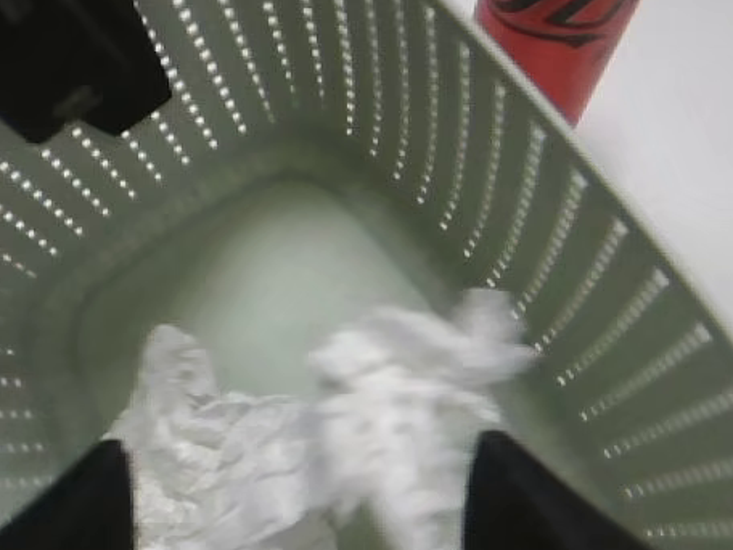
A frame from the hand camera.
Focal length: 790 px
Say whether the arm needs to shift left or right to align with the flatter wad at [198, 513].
The flatter wad at [198, 513]? left.
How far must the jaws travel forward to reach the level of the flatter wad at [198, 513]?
12.7 centimeters ahead.
